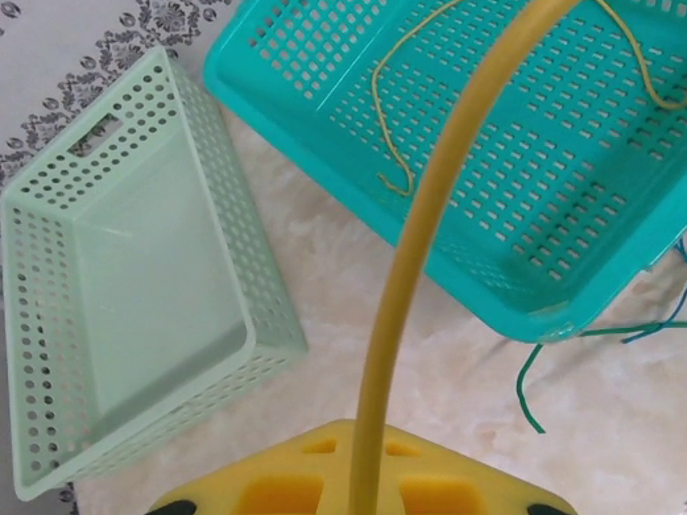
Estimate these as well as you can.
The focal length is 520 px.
Between point [168, 383] and point [343, 323], how far is it?
a: 0.674 metres b: 0.185 metres c: 0.353 metres
Answer:
b
Between point [561, 200] and point [211, 203], how far is it?
a: 0.117 metres b: 0.533 metres c: 0.250 metres d: 0.055 metres
Answer:
c
Between point [539, 125] and point [340, 145], how far is it?
a: 0.283 metres b: 0.162 metres
Answer:
b
